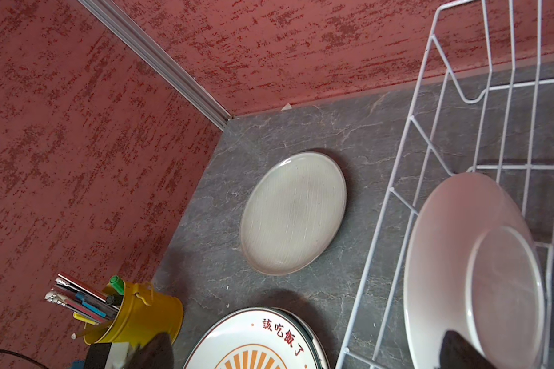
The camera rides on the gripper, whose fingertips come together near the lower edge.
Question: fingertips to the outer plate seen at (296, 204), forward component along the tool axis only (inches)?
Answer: 14.7

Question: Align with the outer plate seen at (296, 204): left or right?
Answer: left

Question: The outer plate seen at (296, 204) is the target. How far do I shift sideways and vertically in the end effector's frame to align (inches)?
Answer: left by 0.5, down by 6.5

